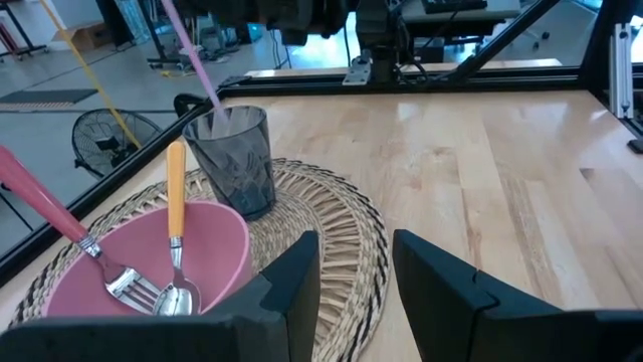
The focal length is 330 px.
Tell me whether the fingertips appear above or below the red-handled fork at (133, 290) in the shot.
Above.

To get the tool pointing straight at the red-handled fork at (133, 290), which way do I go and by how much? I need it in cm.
17.8cm left, then 12.9cm down.

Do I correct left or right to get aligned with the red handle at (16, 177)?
Left.

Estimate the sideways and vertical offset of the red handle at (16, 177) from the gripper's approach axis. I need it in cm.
24.4cm left, then 2.4cm down.

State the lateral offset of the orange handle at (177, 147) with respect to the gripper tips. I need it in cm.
15.4cm left.

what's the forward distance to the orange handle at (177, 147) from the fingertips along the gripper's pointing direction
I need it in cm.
Approximately 21.1cm.

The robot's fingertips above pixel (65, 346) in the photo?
Yes.

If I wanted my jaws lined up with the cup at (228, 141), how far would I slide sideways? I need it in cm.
10.5cm left.

